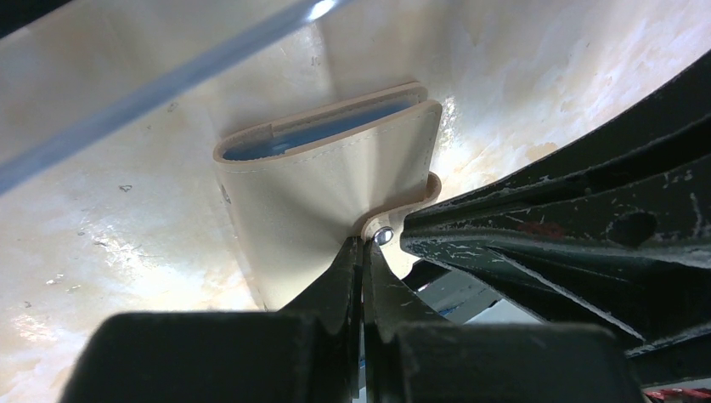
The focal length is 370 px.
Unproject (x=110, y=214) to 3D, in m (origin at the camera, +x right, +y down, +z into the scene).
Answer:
(-0.073, 0.004, 0.109)

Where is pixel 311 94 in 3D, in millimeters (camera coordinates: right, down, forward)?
(-14, -33, 115)

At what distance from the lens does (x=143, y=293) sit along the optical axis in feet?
0.449

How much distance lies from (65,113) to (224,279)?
86 mm

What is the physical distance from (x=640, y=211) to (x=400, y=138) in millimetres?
70

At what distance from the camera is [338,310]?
3.09 inches

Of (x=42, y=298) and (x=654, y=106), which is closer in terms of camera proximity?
(x=654, y=106)

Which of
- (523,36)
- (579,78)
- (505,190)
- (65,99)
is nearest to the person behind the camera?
(65,99)

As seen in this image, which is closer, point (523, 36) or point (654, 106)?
point (654, 106)

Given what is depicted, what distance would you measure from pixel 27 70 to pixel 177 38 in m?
0.031

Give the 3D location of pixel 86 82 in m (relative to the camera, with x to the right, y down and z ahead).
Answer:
(-0.062, -0.027, 0.085)

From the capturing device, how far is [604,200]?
8.5 centimetres

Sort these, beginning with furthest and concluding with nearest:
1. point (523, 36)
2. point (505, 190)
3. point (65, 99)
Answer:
point (523, 36), point (505, 190), point (65, 99)

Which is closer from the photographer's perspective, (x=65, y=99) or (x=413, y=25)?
(x=65, y=99)

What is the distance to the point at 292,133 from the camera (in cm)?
11.7

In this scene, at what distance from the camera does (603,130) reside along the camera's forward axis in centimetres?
9.5

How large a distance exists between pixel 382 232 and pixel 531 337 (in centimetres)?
11.4

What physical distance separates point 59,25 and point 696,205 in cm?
13.1

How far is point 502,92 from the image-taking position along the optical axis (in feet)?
0.521

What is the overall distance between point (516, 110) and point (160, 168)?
0.497 ft

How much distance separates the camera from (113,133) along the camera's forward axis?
0.095 m

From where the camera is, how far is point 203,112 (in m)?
0.102

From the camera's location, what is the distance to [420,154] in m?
0.134
